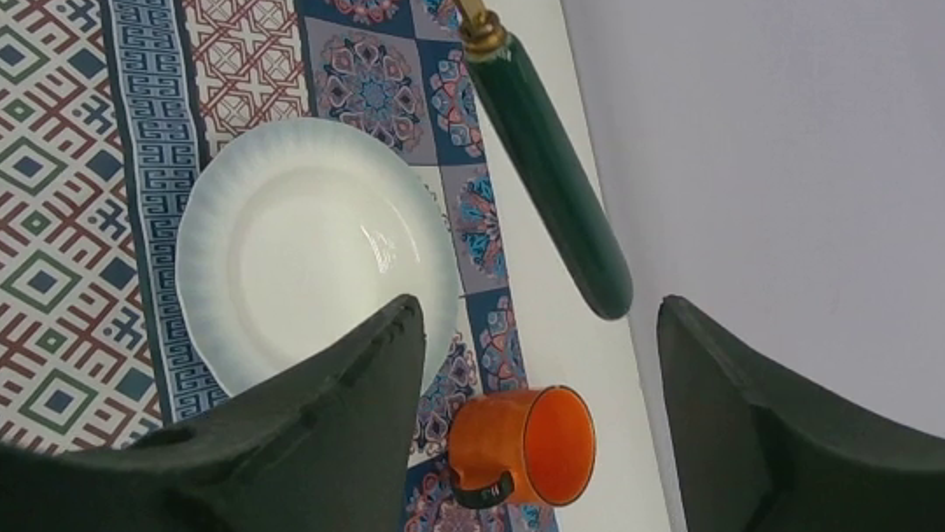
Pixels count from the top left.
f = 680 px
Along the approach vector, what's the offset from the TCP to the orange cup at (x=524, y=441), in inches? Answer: 4.3 inches
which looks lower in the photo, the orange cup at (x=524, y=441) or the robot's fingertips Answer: the orange cup at (x=524, y=441)
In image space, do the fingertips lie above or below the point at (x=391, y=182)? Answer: below
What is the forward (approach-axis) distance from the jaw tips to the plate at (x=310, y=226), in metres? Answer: 0.216 metres
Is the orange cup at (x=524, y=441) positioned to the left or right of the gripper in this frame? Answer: left
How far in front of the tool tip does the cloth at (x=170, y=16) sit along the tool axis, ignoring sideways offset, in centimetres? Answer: 29.6 centimetres
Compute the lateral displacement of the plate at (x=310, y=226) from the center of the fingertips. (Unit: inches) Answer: 6.4 inches left
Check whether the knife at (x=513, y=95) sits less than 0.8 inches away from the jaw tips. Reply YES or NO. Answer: NO
